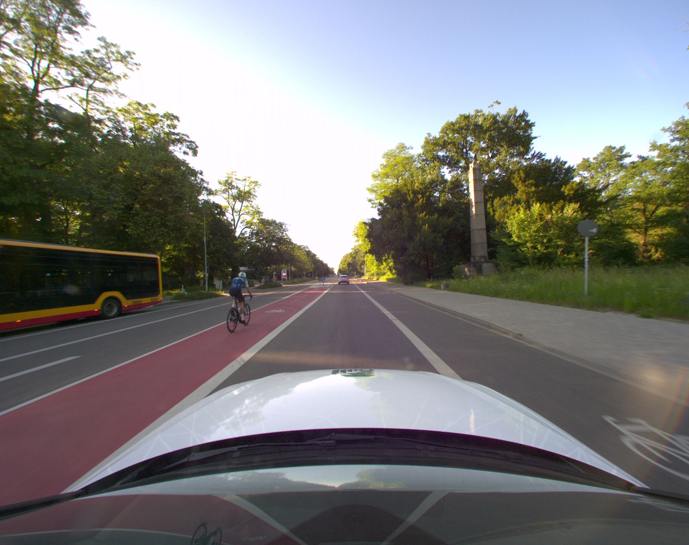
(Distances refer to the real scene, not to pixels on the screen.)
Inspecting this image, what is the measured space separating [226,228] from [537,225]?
125ft

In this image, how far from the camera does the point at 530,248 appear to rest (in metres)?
21.1

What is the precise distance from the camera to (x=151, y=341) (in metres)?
6.36

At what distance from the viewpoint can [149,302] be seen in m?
14.4

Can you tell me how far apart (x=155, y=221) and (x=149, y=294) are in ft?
21.5

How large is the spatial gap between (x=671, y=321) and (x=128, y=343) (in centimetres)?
1318

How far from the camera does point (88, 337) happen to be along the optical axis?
748 cm

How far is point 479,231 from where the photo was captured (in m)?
24.8

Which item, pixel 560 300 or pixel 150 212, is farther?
pixel 150 212

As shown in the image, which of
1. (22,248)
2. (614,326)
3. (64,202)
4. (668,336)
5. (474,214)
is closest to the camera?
(668,336)

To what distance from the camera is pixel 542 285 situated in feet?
36.4

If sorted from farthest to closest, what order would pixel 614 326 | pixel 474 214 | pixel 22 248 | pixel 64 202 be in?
pixel 474 214
pixel 64 202
pixel 22 248
pixel 614 326

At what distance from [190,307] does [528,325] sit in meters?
16.7

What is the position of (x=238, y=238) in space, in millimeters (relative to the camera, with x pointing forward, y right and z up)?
(48123, -20665, 6070)

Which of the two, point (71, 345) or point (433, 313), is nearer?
point (71, 345)

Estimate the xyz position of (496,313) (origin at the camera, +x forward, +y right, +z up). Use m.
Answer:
(8.48, 4.83, -1.38)

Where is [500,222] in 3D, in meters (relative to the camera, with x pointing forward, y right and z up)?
(23.59, 13.85, 4.40)

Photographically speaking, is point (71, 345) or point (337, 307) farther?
point (337, 307)

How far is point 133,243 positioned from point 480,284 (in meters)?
25.3

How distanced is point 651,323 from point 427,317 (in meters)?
5.22

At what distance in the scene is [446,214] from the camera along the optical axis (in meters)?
27.4

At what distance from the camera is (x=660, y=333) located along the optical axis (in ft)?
17.7

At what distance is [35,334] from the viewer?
8.75 meters
